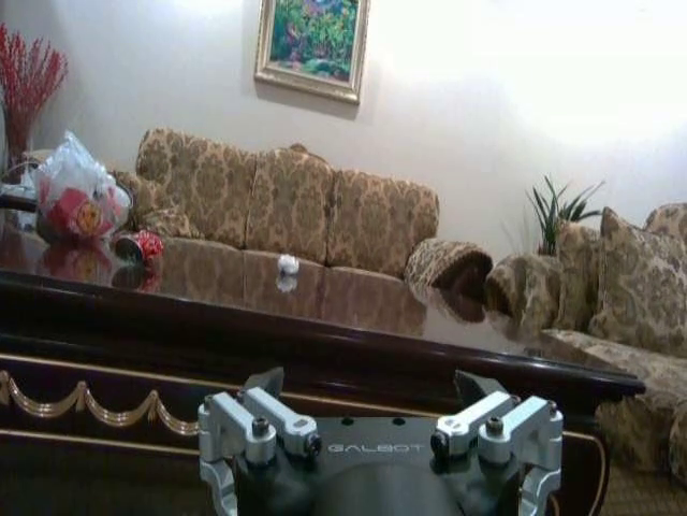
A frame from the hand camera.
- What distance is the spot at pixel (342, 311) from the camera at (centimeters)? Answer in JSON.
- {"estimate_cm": 67.5}
